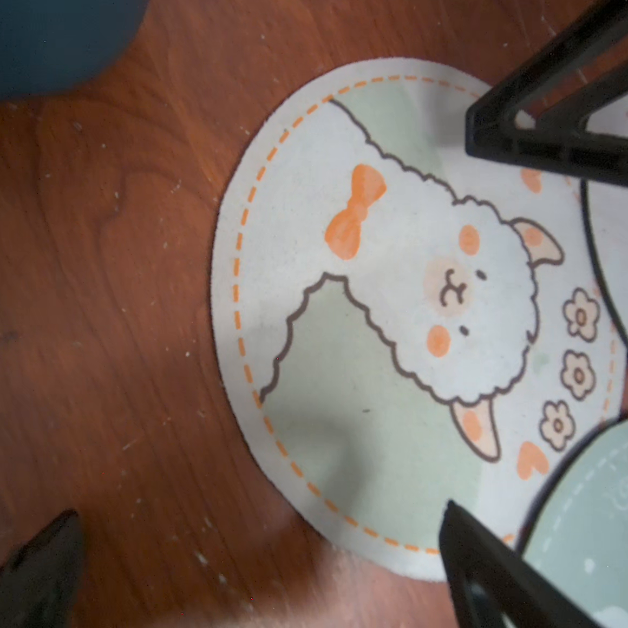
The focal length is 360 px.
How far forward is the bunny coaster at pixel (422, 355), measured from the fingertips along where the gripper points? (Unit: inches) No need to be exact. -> The bunny coaster at pixel (422, 355) is 2in ahead.
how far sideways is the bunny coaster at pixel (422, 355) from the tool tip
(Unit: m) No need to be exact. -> Maybe 0.06m right.
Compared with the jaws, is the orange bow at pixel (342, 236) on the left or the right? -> Right for the orange bow at pixel (342, 236).
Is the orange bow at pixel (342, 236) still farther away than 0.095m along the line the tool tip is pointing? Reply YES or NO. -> NO.
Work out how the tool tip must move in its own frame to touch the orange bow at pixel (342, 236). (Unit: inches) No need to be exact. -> Go 1in right, 2in up and 3in forward.
